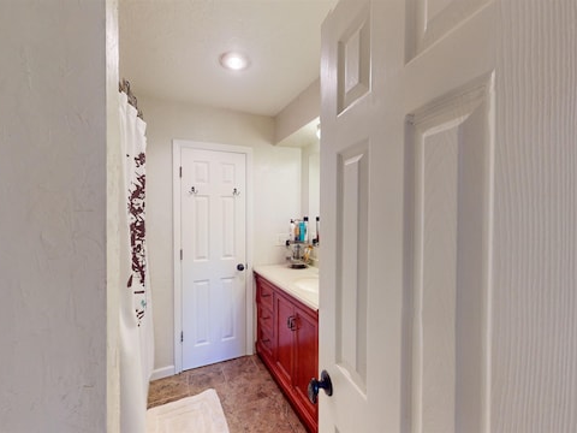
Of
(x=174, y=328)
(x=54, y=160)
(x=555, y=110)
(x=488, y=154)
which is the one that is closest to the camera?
(x=555, y=110)

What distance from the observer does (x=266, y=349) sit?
225cm

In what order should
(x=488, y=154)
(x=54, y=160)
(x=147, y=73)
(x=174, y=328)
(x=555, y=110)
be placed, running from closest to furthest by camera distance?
1. (x=555, y=110)
2. (x=488, y=154)
3. (x=54, y=160)
4. (x=147, y=73)
5. (x=174, y=328)

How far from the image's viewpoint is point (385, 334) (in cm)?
52

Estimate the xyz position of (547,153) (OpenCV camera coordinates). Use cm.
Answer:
(24, -6, 28)

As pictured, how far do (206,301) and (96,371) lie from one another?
197cm

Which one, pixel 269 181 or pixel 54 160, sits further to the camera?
pixel 269 181

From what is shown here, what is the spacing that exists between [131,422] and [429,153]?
1.15 m

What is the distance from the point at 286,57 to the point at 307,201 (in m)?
1.29

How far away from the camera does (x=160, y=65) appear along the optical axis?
1.63m

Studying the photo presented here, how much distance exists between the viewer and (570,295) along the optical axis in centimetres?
26

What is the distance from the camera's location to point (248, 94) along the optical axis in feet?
6.70

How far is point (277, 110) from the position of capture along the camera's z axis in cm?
234

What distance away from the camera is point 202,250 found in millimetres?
2268

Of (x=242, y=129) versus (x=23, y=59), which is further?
(x=242, y=129)

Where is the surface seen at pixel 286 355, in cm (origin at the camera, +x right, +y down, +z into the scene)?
(-2, 96, 187)

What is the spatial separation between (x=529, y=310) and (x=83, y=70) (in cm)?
68

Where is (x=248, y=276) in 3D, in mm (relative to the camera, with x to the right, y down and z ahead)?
(-380, 540, 2438)

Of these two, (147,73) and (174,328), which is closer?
(147,73)

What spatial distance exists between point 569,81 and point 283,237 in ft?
7.86

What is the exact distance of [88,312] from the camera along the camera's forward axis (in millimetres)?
428

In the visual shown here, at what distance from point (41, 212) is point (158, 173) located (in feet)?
5.98

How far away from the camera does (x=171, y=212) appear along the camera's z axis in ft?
7.02
